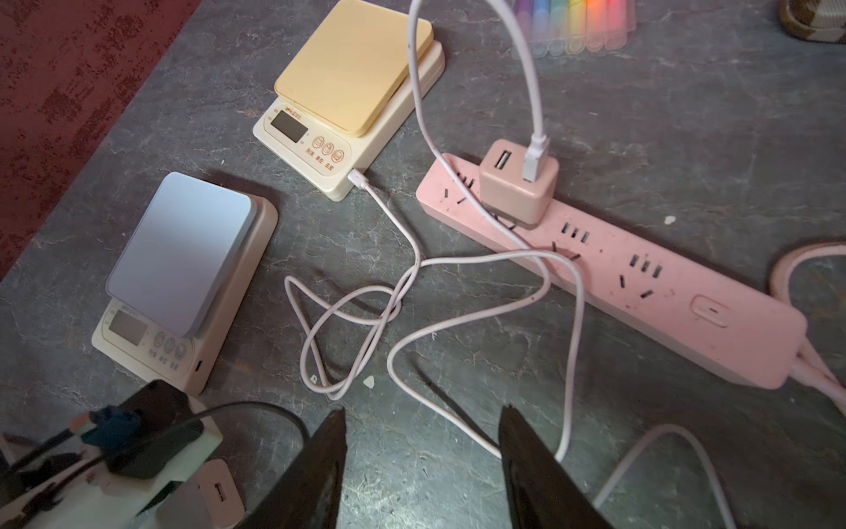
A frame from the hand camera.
Operator: Moving the pink power strip toward the blue scale at (182, 257): is that a move to the left or to the right in this view?
Robot: left
Operator: Does shifting the gripper rightward move it toward the plug cube at (517, 187)? (Y/N)
Robot: Y
Operator: depth check: moving the blue scale at (182, 257) to the pink power strip, does it go closer to the camera or farther from it?
Robot: closer
